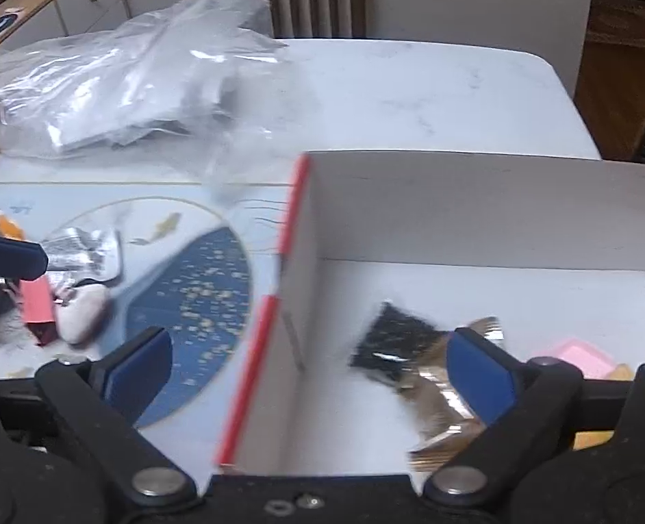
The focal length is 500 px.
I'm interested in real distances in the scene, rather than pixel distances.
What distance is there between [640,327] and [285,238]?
0.900 ft

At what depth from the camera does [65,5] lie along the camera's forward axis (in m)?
0.998

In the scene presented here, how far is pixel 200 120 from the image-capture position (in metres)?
0.449

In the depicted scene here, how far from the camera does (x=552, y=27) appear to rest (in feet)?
3.807

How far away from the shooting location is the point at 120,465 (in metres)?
0.060

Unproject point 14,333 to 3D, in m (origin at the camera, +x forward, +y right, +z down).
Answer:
(0.384, -0.266, 0.067)

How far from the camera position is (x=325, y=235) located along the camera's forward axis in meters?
0.383

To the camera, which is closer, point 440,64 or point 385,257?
point 385,257

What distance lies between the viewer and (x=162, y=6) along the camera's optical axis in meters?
1.260

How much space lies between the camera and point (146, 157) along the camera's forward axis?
51.9cm

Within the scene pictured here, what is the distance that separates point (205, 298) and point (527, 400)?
1.112 feet

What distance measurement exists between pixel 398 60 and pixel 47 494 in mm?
630

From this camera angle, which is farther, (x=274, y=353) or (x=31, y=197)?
(x=31, y=197)

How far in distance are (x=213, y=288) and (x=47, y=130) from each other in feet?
1.000

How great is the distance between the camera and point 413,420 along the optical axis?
31.5 centimetres

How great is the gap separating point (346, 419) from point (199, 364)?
11.3cm

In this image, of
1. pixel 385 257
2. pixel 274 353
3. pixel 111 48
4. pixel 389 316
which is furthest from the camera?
pixel 111 48

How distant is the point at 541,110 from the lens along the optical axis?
0.512 metres

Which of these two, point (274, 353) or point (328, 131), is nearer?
point (274, 353)

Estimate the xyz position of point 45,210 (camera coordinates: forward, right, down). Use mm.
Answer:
(483, -292, -50)

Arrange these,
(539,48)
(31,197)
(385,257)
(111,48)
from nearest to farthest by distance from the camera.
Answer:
(385,257) < (31,197) < (111,48) < (539,48)

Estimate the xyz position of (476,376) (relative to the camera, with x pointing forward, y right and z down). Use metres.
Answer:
(0.114, 0.036, 0.027)

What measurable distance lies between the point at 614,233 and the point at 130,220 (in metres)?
0.418
